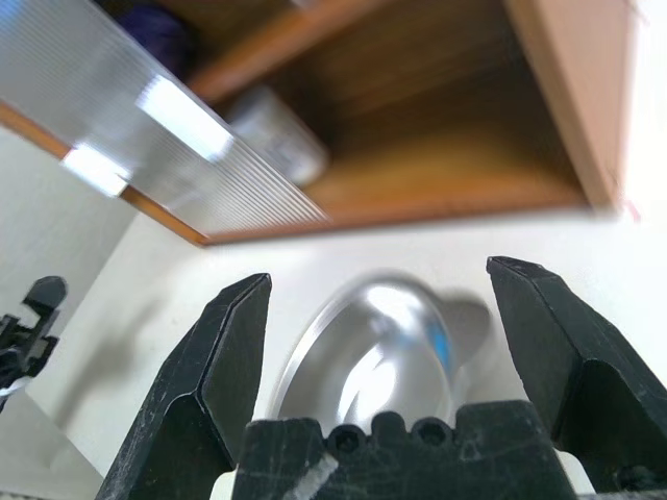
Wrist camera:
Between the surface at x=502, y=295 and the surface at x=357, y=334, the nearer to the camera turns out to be the surface at x=502, y=295.
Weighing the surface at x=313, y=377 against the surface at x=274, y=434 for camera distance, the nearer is the surface at x=274, y=434.
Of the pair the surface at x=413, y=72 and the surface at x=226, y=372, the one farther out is the surface at x=413, y=72.
